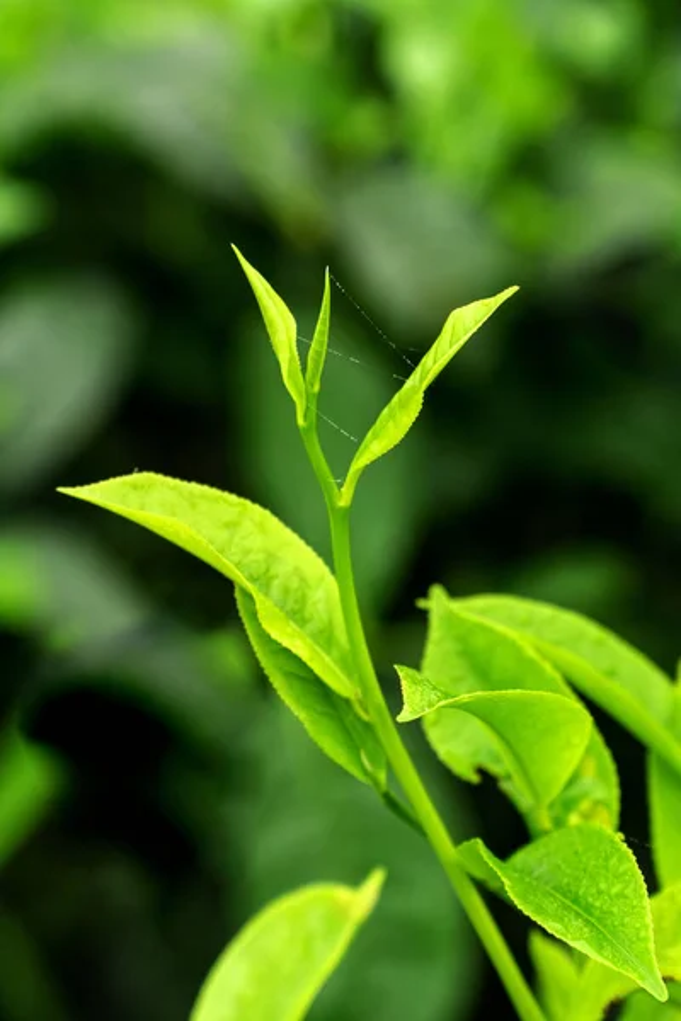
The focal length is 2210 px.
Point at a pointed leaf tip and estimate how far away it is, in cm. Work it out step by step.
Position in the image: (417, 387)
Endpoints: (343, 502), (513, 286)
Size in pixels = √((513 - 343)² + (502 - 286)²) = 275 px
Physical size ≈ 3.4 cm
Depth = focal length × physical size / size in pixels = 2210 × 3.4 / 275 = 27.3 cm
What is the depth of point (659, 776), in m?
0.336
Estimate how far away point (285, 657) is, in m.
0.299
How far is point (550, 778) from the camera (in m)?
0.314
